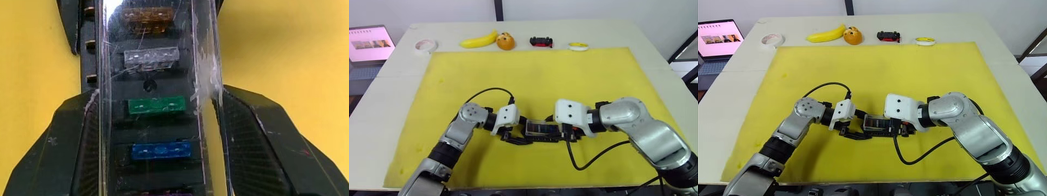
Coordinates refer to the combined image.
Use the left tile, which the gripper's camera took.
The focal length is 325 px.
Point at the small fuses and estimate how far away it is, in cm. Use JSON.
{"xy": [156, 105], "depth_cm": 10.1}
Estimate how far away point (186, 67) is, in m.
0.108
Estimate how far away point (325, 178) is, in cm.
6.0
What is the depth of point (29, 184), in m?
0.061
